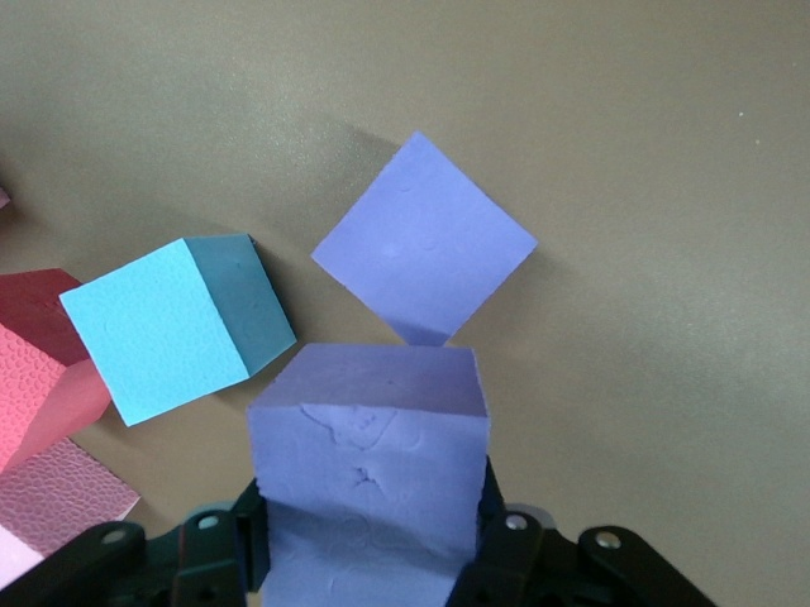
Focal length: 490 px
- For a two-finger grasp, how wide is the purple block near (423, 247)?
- 5.9 centimeters
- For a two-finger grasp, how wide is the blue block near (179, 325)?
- 8.0 centimeters
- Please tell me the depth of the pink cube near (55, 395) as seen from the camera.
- 20.5 centimeters
